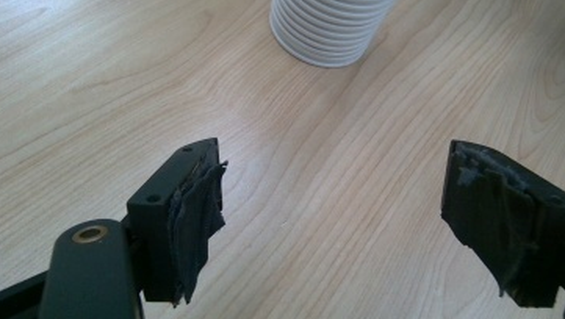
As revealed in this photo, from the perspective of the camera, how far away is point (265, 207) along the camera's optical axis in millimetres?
177

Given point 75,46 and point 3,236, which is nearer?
point 3,236

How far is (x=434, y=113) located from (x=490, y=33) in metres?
0.116

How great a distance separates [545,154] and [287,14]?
0.203 m

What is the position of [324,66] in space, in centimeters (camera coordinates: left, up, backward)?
(-2.8, 6.2, -22.4)

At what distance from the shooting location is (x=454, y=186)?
99mm

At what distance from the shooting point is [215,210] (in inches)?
3.70

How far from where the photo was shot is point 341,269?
0.560 feet

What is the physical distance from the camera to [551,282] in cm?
7.0

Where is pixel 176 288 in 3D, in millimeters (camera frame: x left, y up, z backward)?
(22, -27, -72)

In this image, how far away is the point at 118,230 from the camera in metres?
0.067

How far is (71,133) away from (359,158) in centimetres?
15.5

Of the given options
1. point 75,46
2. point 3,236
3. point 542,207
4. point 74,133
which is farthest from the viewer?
point 75,46

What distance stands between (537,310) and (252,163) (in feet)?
0.581

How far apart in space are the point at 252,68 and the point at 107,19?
9.2cm

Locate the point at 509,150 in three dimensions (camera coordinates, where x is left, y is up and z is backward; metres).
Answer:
(-0.156, 0.006, -0.225)

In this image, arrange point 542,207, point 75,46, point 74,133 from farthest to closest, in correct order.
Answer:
point 75,46 → point 74,133 → point 542,207

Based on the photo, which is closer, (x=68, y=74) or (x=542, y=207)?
(x=542, y=207)

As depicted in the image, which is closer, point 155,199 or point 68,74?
point 155,199

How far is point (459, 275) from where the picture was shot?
181 mm

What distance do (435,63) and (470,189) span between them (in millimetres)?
188

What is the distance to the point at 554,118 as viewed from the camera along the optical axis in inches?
9.75

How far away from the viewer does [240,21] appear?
0.752 feet
